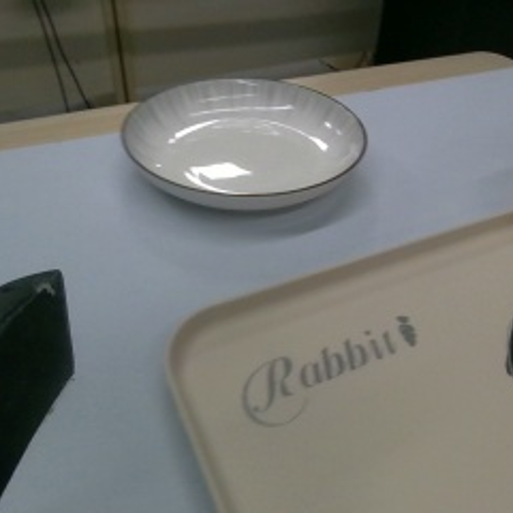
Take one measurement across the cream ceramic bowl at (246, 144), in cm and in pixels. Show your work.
Physical size: about 17.4 cm
Edge pixels: (125, 144), (364, 144)
Size in the image = 364 - 125 = 239 px
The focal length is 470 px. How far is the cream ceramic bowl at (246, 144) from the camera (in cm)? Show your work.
Distance = focal length * physical size / size in the image = 470 * 17.4 / 239 = 34.2 cm
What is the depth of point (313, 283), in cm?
26.0
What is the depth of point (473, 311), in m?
0.257
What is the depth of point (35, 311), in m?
0.078
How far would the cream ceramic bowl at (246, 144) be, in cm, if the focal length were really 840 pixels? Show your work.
Distance = focal length * physical size / size in the image = 840 * 17.4 / 239 = 61.2 cm
